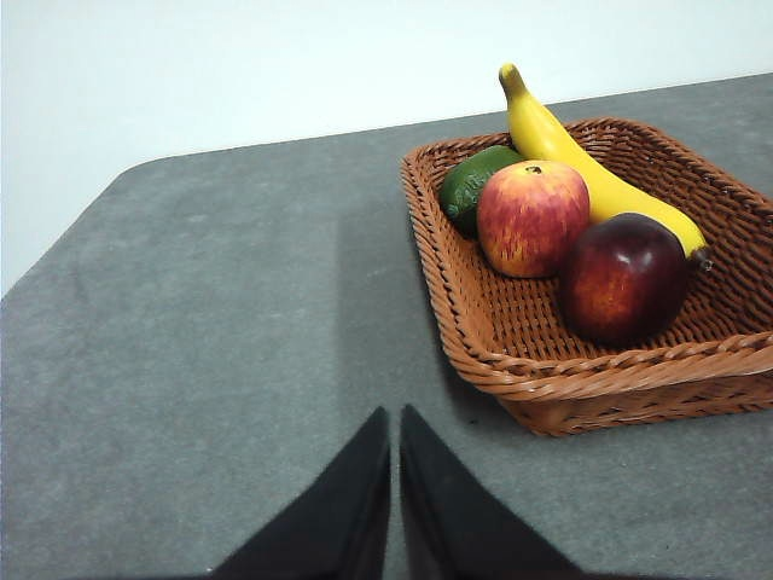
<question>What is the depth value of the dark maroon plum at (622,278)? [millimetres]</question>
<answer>265</answer>
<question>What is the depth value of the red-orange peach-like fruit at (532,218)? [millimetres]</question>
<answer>321</answer>
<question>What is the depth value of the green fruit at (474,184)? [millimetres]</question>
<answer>386</answer>
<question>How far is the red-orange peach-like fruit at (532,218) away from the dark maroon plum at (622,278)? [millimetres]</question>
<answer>73</answer>
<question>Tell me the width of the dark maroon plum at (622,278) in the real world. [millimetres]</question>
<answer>59</answer>
